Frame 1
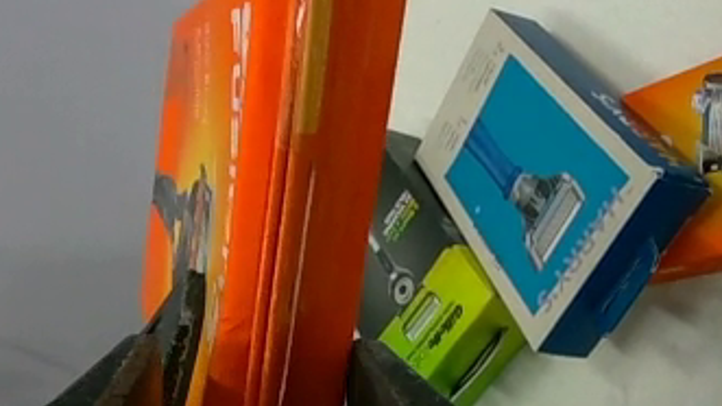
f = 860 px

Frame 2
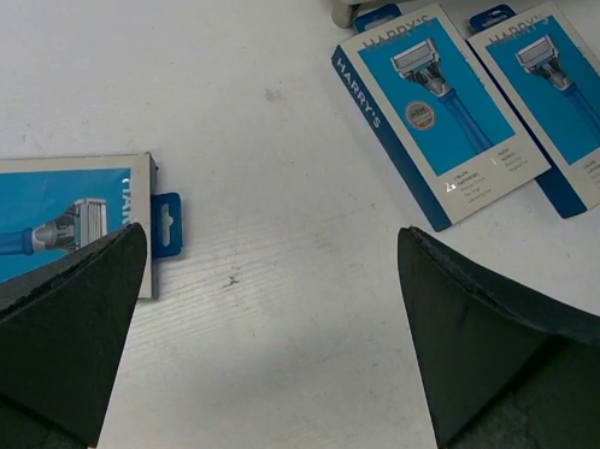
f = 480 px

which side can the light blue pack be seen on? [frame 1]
right

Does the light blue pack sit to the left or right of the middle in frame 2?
right

